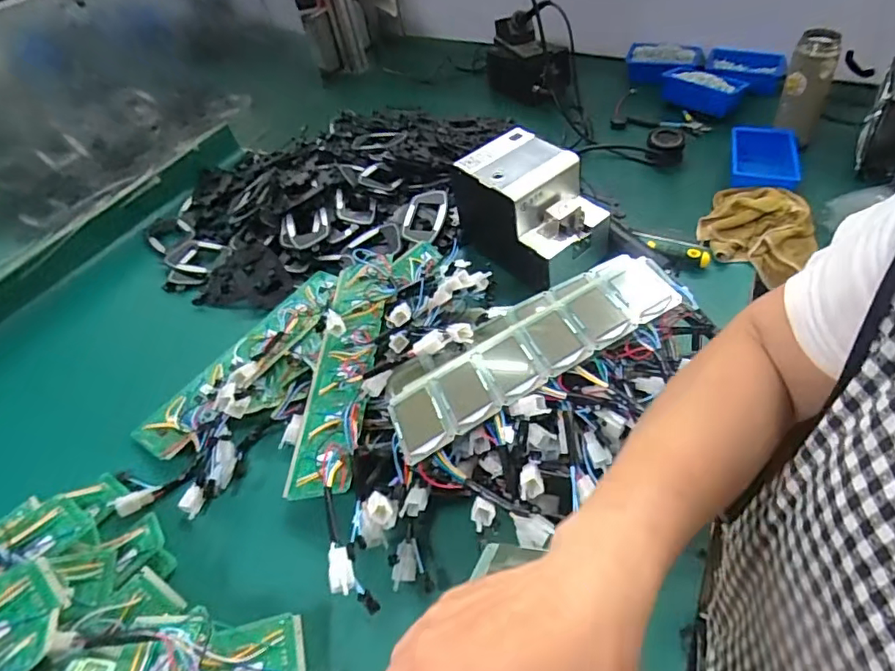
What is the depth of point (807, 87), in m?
0.879
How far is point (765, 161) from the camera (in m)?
0.853
